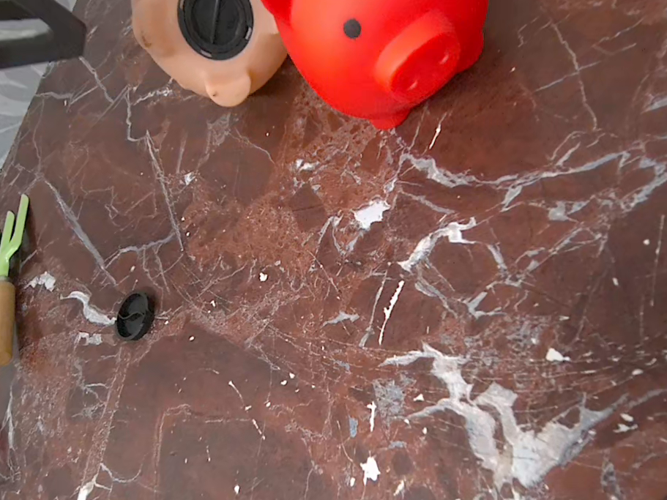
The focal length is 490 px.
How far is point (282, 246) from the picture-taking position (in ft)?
1.005

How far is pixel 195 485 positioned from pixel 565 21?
0.306 metres

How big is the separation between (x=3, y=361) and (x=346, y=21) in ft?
1.333

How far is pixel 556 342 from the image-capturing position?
20.3 cm

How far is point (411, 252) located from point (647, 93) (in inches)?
4.83

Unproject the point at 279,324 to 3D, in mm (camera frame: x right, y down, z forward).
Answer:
(-32, 41, 287)

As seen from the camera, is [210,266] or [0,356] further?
[0,356]

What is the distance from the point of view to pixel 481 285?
9.00 inches

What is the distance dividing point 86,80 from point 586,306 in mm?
554

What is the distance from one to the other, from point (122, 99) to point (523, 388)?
1.472 feet

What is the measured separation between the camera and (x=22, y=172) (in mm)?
569

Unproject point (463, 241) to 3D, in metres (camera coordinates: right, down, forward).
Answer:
(0.063, -0.003, 0.241)

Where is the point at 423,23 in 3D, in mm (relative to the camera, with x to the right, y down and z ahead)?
(38, -89, 214)

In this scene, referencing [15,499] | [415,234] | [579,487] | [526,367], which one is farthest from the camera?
[15,499]

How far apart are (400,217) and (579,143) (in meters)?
0.091

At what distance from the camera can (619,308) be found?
195mm

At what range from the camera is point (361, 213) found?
28.2 centimetres

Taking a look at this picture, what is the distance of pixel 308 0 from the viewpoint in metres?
0.214

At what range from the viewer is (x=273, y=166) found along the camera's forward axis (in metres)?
0.336

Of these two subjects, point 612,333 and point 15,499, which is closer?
point 612,333

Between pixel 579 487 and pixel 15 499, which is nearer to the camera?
pixel 579 487

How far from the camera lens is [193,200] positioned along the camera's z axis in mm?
372

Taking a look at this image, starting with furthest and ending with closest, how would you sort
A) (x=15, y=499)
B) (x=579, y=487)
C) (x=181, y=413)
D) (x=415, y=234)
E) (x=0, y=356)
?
(x=0, y=356) → (x=15, y=499) → (x=181, y=413) → (x=415, y=234) → (x=579, y=487)
